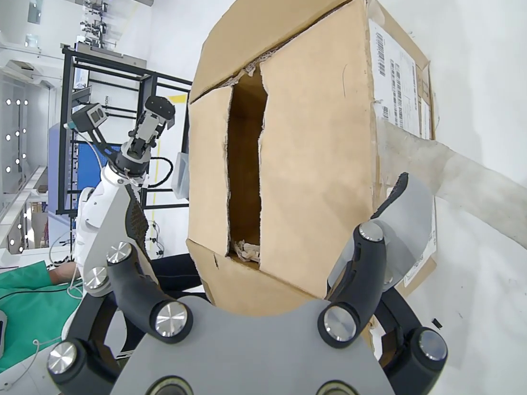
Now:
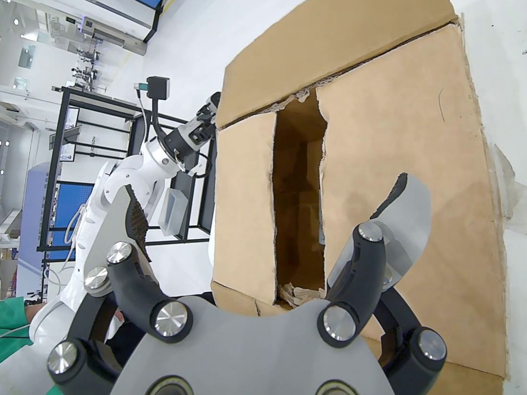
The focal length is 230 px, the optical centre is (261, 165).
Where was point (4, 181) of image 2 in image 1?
[27, 139]
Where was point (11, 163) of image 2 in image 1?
[32, 121]
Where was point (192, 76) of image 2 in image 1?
[202, 29]
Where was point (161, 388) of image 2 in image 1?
on the gripper
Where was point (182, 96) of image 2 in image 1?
[192, 52]
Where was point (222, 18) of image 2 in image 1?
out of view
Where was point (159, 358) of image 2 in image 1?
on the gripper
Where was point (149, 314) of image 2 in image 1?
on the gripper
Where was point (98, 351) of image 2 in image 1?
on the gripper
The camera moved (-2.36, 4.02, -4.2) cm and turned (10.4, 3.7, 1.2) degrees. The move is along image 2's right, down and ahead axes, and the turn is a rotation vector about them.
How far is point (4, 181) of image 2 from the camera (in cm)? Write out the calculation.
Same point in image 1: (27, 139)
Lens distortion: too large to triangulate
Depth ≈ 405.1 cm
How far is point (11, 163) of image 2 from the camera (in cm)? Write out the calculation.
Same point in image 1: (32, 121)
Lens distortion: too large to triangulate
Depth ≈ 410.5 cm
